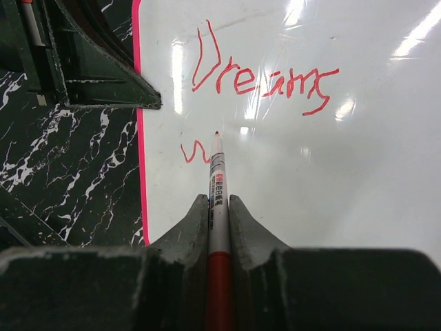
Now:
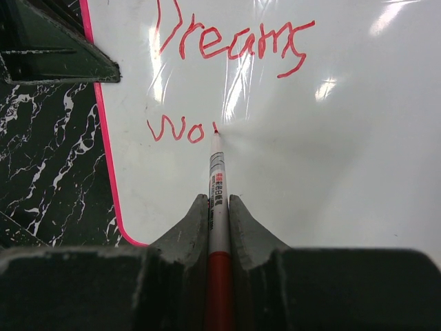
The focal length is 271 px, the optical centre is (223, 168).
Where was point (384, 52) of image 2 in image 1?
[400, 99]
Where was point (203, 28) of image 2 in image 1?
[239, 69]
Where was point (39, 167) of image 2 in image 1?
[74, 177]
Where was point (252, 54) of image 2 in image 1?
[281, 93]
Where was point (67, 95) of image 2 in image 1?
[103, 112]
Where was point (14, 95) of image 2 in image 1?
[56, 110]
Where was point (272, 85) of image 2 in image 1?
[297, 121]
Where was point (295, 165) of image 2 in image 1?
[314, 193]
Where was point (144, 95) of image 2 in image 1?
[180, 122]
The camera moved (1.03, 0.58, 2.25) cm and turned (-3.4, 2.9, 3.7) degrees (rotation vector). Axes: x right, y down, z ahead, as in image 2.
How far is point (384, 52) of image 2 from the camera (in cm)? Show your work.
In image 1: (400, 99)
Lens distortion: small
With the camera's turn undone = (400, 99) rotated by (3.4, -2.9, -3.7) degrees = (379, 73)
Parallax in y = 73 - 52 = 21 px
Pixels from centre = 73 - 168 = -95 px
Depth = (focal length * move down - pixels from centre * move ahead) / parallax = (271 * 0.58 - (-95) * 2.25) / 21 = (157.18 - (-213.75)) / 21 = 370.93 / 21 = 17.7 cm
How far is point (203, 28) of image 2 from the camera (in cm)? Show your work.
In image 1: (239, 69)
Lens distortion: small
With the camera's turn undone = (239, 69) rotated by (3.4, -2.9, -3.7) degrees = (218, 50)
Parallax in y = 50 - 28 = 22 px
Pixels from centre = 50 - 168 = -118 px
Depth = (focal length * move down - pixels from centre * move ahead) / parallax = (271 * 0.58 - (-118) * 2.25) / 22 = (157.18 - (-265.5)) / 22 = 422.68 / 22 = 19.2 cm
